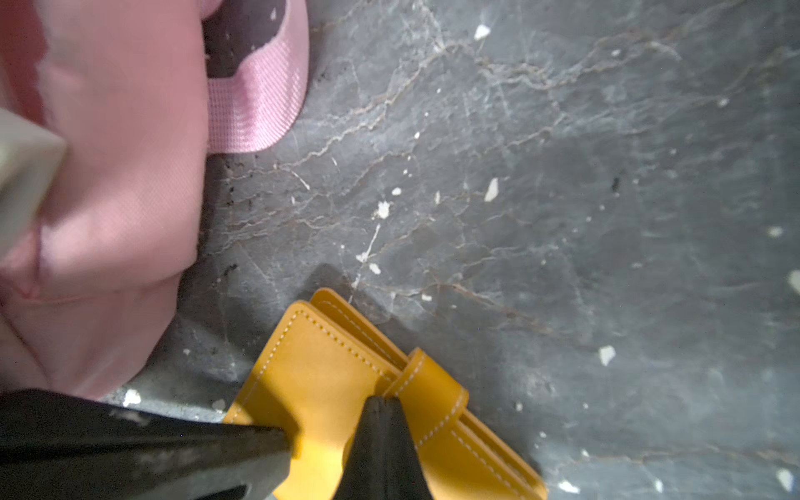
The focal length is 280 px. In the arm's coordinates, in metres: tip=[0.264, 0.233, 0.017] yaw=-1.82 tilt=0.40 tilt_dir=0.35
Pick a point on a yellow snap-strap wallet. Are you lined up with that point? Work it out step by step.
Yellow snap-strap wallet: at (329, 361)
Going straight down, the gripper lands at: (391, 383)
Error right in the picture ≈ -0.020 m
Error up in the picture ≈ 0.013 m
Picture right, in the arm's axes = (cos(yaw), sin(yaw)) = (cos(-1.82), sin(-1.82)) = (-0.247, -0.969)
Picture up, in the arm's axes = (-sin(yaw), cos(yaw)) = (0.969, -0.247)
Move = error right × picture right + error up × picture up = -0.020 × (-0.247, -0.969) + 0.013 × (0.969, -0.247) = (0.018, 0.016) m
Goal = tip + move = (0.264, 0.233) + (0.018, 0.016) = (0.282, 0.249) m
Distance to move = √(0.018² + 0.016²) = 0.024 m
Lined up (within 0.02 m)? 0.024 ≥ 0.02, so no
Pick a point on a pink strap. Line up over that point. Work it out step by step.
Pink strap: at (256, 99)
Going straight down, the gripper lands at: (391, 383)
Error right in the picture ≈ -0.042 m
Error up in the picture ≈ 0.097 m
Picture right, in the arm's axes = (cos(yaw), sin(yaw)) = (cos(-1.82), sin(-1.82)) = (-0.247, -0.969)
Picture up, in the arm's axes = (-sin(yaw), cos(yaw)) = (0.969, -0.247)
Move = error right × picture right + error up × picture up = -0.042 × (-0.247, -0.969) + 0.097 × (0.969, -0.247) = (0.104, 0.017) m
Goal = tip + move = (0.264, 0.233) + (0.104, 0.017) = (0.368, 0.250) m
Distance to move = √(0.104² + 0.017²) = 0.105 m
Lined up before moving (within 0.02 m)? 0.105 ≥ 0.02, so no
